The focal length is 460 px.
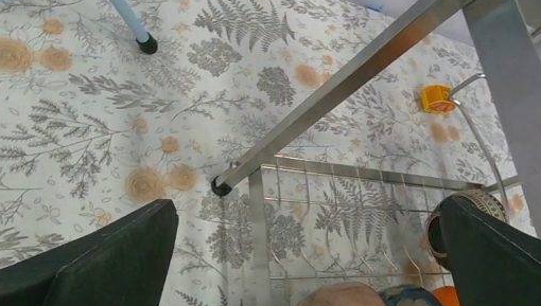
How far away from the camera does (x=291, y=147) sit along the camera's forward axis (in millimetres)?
587

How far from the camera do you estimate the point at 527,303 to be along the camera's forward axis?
0.09m

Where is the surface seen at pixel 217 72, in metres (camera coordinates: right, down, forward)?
(-0.064, -0.101, 0.580)

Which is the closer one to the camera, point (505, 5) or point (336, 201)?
point (505, 5)

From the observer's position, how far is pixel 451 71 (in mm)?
844

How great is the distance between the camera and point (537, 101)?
20.0 cm

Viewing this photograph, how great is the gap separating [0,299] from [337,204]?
53.1 cm

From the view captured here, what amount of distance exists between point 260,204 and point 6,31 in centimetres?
30.9

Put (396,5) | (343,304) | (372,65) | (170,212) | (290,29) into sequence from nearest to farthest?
(170,212), (372,65), (343,304), (290,29), (396,5)

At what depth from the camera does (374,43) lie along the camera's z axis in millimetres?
281

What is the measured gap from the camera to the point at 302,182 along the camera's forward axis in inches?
22.59

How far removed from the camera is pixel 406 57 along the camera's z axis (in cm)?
79.0

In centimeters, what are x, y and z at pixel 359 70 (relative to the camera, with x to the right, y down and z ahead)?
(5.9, -5.5, 29.9)

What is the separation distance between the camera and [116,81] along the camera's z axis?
51.0cm

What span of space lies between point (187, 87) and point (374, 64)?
1.006 feet

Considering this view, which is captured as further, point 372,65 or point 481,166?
point 481,166

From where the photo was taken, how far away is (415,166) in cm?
68.7

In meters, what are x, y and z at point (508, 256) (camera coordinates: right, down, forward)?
(0.052, 0.023, 0.094)

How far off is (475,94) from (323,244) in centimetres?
50.6

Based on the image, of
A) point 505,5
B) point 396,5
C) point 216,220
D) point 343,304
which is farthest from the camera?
point 396,5

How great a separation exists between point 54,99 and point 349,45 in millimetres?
442

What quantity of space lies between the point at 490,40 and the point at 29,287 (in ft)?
0.75

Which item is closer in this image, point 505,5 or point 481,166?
point 505,5
